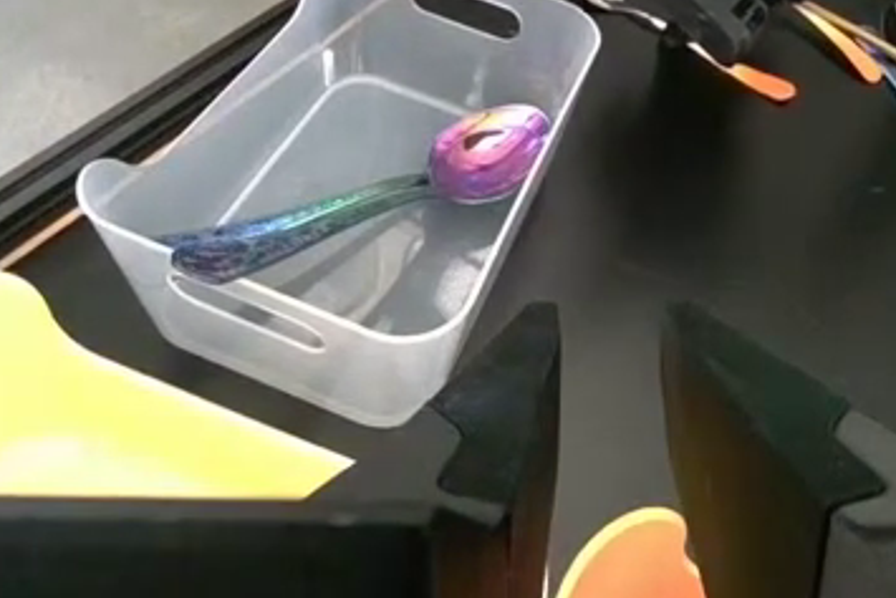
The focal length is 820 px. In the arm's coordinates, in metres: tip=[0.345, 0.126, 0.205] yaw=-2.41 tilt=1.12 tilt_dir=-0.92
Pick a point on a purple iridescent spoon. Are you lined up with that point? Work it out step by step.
Purple iridescent spoon: pixel (448, 165)
Where the gripper would land if it went straight down: below the picture
Error right in the picture ≈ -0.018 m
Error up in the picture ≈ 0.204 m
Picture right, in the arm's axes = (cos(yaw), sin(yaw)) = (cos(-2.41), sin(-2.41)) = (-0.744, -0.668)
Picture up, in the arm's axes = (-sin(yaw), cos(yaw)) = (0.668, -0.744)
Move = error right × picture right + error up × picture up = -0.018 × (-0.744, -0.668) + 0.204 × (0.668, -0.744) = (0.150, -0.140) m
New position = tip + move = (0.345, 0.126) + (0.150, -0.140) = (0.495, -0.014) m
Distance to move = √(0.150² + (-0.140)²) = 0.205 m
Lined up (within 0.02 m)? 0.205 ≥ 0.02, so no
